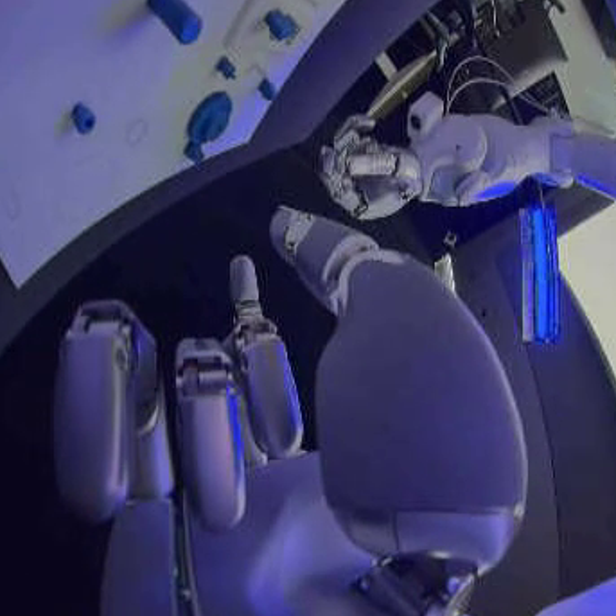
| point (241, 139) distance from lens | 385 mm |
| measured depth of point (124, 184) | 204 mm |
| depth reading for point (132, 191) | 225 mm |
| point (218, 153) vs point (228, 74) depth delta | 163 mm |
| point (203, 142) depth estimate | 257 mm |
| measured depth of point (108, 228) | 242 mm |
